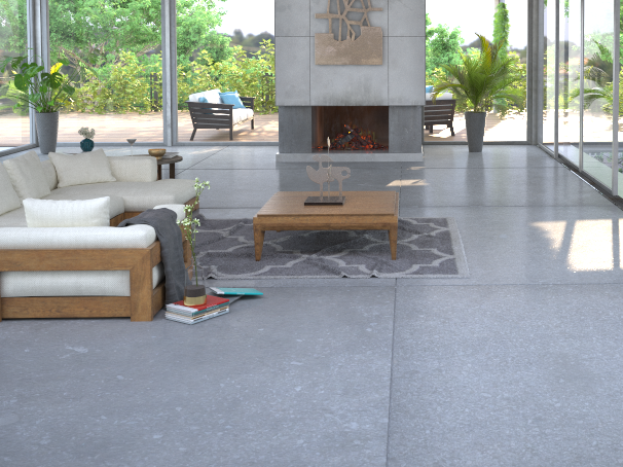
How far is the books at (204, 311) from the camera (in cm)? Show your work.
Endpoints: (166, 311), (228, 309)
Actual size ~ 36.7 cm
Size in the image = sqrt((228 - 166)**2 + (311 - 309)**2) = 62 px
Focal length ~ 910 px
Distance = focal length * actual size / size in the image = 910 * 36.7 / 62 = 538.7 cm
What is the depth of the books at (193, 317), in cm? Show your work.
Endpoints: (165, 311), (229, 311)
Actual size ~ 37.6 cm
Size in the image = 229 - 165 = 64 px
Distance = focal length * actual size / size in the image = 910 * 37.6 / 64 = 534.6 cm
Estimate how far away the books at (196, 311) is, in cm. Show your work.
Endpoints: (165, 309), (228, 307)
Actual size ~ 36.4 cm
Size in the image = sqrt((228 - 165)**2 + (309 - 307)**2) = 63 px
Distance = focal length * actual size / size in the image = 910 * 36.4 / 63 = 525.8 cm
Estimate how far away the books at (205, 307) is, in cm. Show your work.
Endpoints: (168, 310), (225, 298)
Actual size ~ 33.9 cm
Size in the image = sqrt((225 - 168)**2 + (310 - 298)**2) = 58 px
Distance = focal length * actual size / size in the image = 910 * 33.9 / 58 = 531.9 cm
